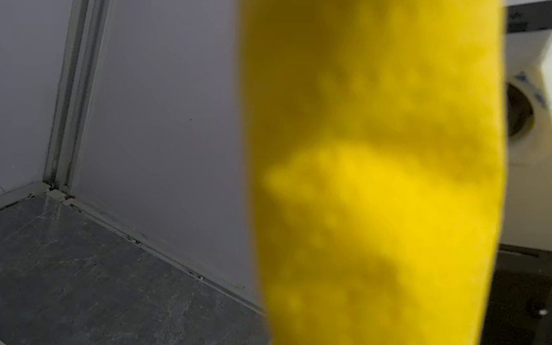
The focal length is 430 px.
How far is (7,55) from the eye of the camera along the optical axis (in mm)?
678

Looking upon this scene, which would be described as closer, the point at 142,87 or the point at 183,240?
the point at 142,87

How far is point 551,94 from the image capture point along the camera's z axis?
0.10 m

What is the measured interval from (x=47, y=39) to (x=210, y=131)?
0.25m

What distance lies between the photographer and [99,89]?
78.8 cm

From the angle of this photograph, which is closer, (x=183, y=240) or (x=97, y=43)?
(x=97, y=43)

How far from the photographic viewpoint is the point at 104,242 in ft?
2.45

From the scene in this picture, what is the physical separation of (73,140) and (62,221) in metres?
0.14

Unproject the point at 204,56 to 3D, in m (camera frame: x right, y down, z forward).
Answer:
(-0.098, -0.165, 0.698)

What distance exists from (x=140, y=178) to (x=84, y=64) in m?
0.19

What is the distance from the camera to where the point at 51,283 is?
658mm

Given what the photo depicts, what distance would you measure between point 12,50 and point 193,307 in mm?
407

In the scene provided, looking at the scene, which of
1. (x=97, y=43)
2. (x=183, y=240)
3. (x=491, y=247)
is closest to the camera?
(x=491, y=247)

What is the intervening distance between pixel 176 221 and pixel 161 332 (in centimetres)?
20.8

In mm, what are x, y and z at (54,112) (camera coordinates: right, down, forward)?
(-339, -89, 801)

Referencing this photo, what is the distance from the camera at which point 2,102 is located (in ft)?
2.32

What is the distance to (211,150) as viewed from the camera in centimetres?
74.1

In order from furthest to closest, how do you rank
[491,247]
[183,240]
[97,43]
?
[183,240]
[97,43]
[491,247]

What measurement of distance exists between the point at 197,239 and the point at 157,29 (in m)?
0.33

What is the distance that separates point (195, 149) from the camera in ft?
2.46

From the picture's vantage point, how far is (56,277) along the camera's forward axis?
0.67 m

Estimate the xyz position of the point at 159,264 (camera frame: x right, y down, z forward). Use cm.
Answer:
(-17.1, 13.6, 73.8)
